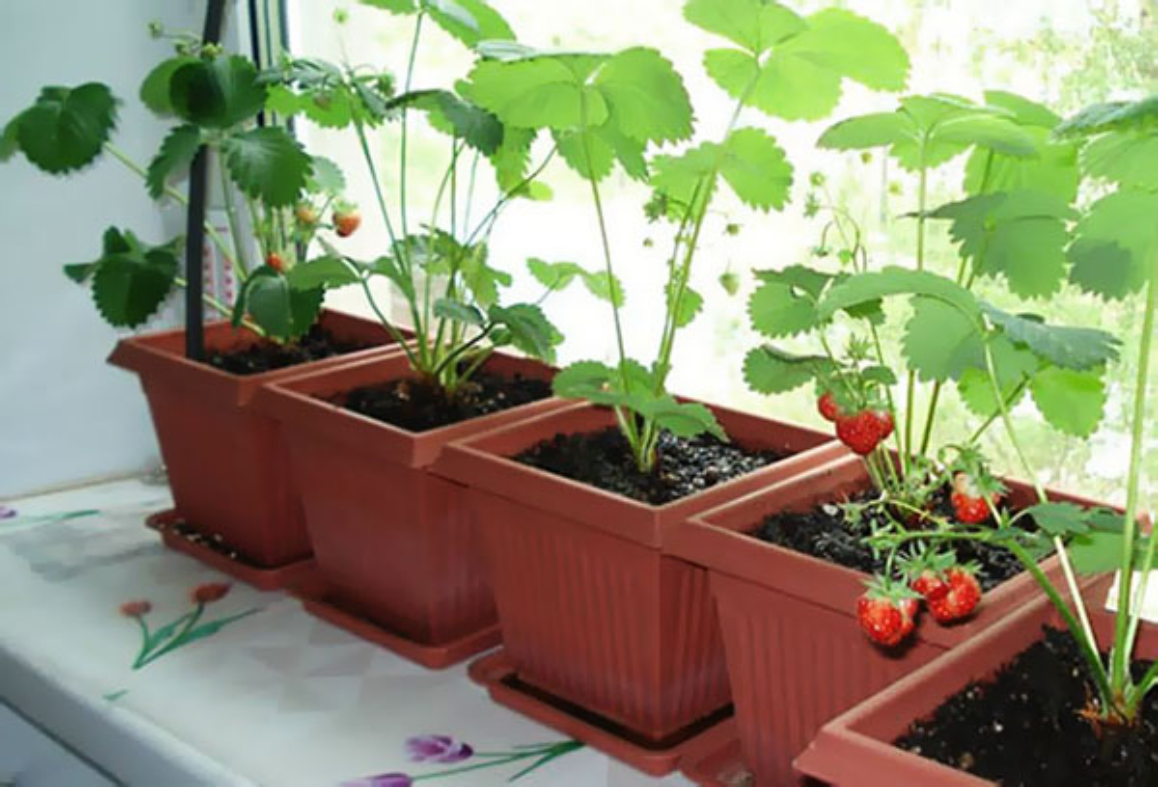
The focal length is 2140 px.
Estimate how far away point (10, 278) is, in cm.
159.8
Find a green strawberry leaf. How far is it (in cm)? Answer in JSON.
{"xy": [898, 286], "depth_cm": 96.0}
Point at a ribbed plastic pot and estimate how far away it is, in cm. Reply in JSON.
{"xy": [608, 575], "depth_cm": 116.4}
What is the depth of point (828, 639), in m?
1.07
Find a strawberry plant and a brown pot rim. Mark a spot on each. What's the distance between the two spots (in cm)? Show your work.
Strawberry plant: pixel (942, 307), depth: about 102.2 cm
Brown pot rim: pixel (821, 575), depth: about 105.1 cm
Offset across the image: about 14.2 cm
Depth offset = 105.1 - 102.2 = 2.9 cm
Distance = sqrt(offset across the image^2 + depth offset^2) = sqrt(14.2^2 + 2.9^2) = 14.5 cm
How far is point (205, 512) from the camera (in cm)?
150.8
